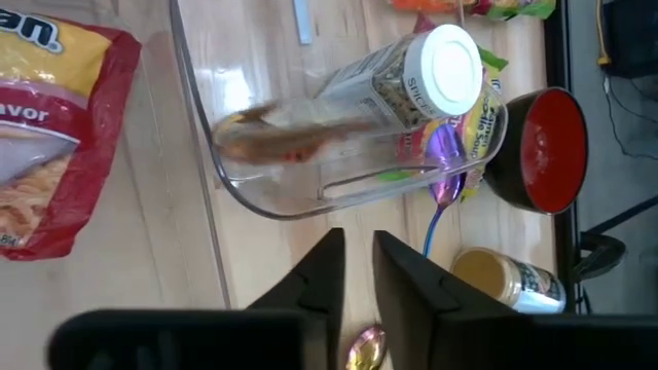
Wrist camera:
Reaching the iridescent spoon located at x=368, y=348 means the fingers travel 2.3 cm right, 17.2 cm down and 12.0 cm forward.
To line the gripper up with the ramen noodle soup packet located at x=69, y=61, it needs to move 12.8 cm left.
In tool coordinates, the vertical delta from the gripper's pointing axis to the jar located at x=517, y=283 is 12.9 cm down.
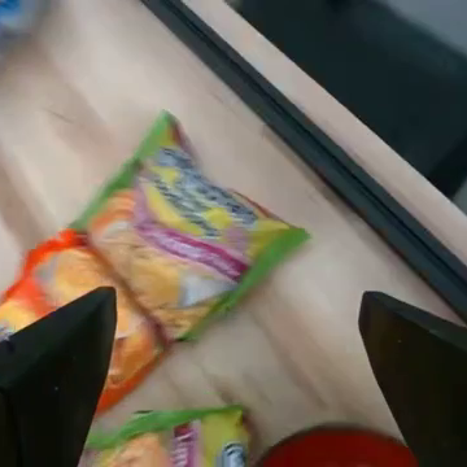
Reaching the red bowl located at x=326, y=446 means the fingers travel 5.1 cm right, 11.5 cm down and 6.2 cm forward.
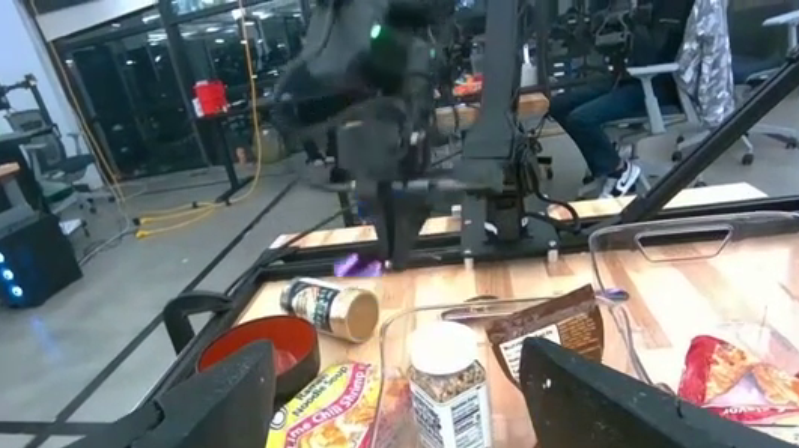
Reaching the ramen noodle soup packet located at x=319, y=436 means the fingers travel 4.2 cm left, 18.5 cm down and 20.8 cm forward.
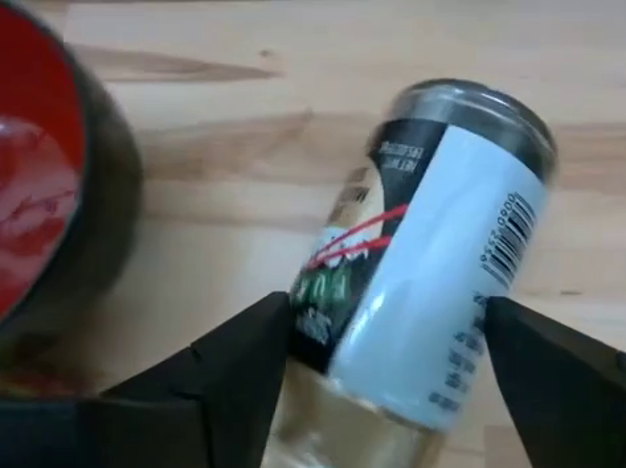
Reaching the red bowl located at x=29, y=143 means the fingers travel 11.2 cm left, 3.7 cm up and 4.1 cm forward.
